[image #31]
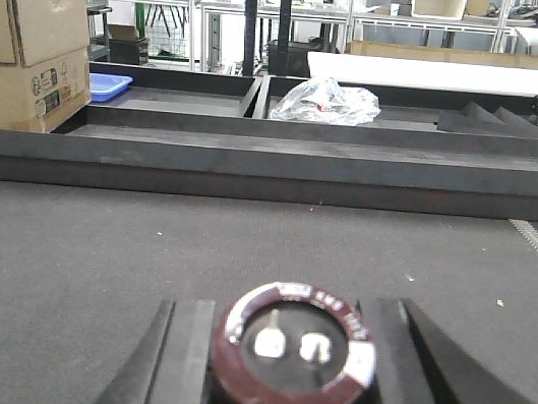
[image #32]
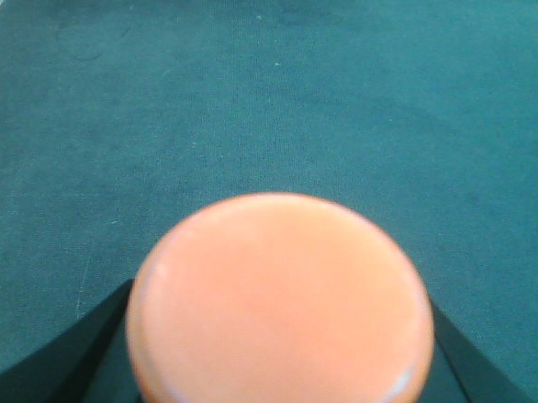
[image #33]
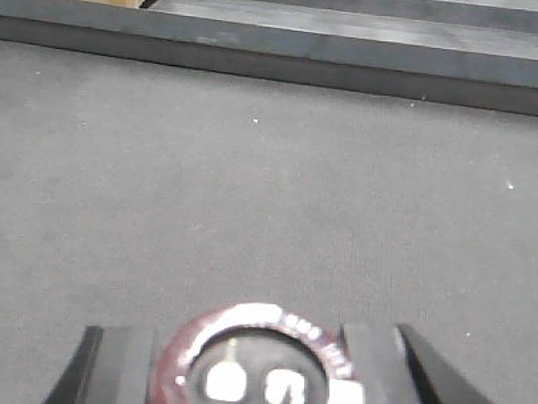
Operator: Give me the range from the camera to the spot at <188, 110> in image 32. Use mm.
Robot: Roughly 550 millimeters.
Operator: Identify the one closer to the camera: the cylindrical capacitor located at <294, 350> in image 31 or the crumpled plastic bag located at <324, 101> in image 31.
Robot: the cylindrical capacitor
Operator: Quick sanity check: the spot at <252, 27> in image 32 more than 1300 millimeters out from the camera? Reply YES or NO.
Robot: NO.
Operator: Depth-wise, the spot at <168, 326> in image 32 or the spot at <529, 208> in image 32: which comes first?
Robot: The spot at <168, 326> in image 32 is closer to the camera.
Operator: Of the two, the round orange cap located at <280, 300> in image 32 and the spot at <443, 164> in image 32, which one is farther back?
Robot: Looks like the spot at <443, 164> in image 32.
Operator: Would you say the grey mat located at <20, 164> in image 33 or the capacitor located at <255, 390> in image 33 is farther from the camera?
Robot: The grey mat is more distant.
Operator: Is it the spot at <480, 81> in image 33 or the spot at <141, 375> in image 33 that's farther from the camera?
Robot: The spot at <480, 81> in image 33 lies farther out.
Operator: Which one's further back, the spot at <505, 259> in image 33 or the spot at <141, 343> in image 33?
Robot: It would be the spot at <505, 259> in image 33.
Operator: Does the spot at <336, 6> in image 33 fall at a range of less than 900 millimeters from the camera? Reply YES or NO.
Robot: NO.
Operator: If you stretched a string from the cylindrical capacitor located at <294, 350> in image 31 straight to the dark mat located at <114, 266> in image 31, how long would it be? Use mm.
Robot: Looks like 501 millimeters.
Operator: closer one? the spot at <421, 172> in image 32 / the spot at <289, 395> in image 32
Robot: Closer: the spot at <289, 395> in image 32
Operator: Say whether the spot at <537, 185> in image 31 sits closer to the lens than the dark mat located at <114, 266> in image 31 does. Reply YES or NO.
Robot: NO.
